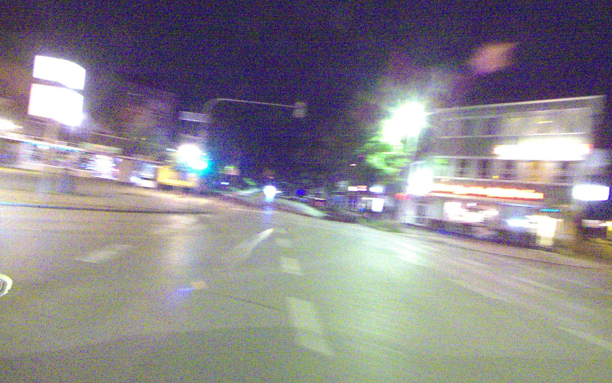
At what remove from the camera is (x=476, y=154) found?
24.8m

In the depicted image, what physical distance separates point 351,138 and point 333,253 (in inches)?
718

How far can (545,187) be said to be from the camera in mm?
21857

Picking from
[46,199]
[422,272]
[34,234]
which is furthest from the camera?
[46,199]

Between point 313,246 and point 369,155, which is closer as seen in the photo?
point 313,246

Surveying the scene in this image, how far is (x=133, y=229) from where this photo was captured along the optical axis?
332 inches

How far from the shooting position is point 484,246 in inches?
813

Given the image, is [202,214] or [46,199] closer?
[46,199]

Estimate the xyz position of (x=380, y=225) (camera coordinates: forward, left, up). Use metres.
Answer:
(25.00, -5.82, -1.93)

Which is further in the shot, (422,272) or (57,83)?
(57,83)

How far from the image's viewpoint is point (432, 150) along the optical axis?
26951 millimetres

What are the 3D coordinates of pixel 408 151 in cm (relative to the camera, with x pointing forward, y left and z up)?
(2579, -831, 382)

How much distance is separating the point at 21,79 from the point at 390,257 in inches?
1034

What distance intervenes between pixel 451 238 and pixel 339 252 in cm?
1654

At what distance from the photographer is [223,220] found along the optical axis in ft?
46.1

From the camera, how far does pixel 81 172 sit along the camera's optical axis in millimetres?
32179

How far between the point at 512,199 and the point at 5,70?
3661 centimetres

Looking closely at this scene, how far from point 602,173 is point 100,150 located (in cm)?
4541

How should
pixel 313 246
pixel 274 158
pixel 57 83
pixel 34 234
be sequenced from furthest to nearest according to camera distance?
pixel 274 158 > pixel 57 83 > pixel 313 246 > pixel 34 234

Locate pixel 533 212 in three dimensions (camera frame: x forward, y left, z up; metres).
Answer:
(23.99, -17.23, -0.91)

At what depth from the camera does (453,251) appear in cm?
1629

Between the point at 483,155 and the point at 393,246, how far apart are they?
594 inches

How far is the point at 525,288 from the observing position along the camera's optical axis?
29.4 feet
